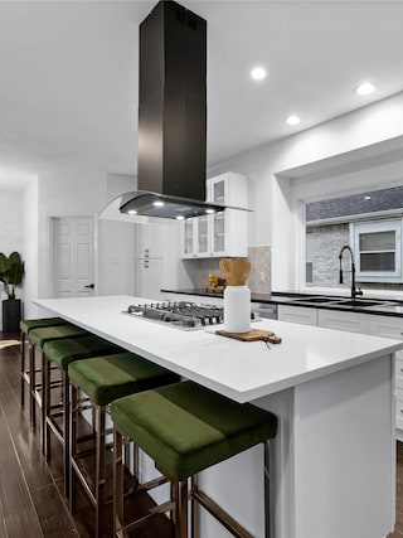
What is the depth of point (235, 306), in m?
1.562
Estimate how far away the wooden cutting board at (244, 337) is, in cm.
148.1
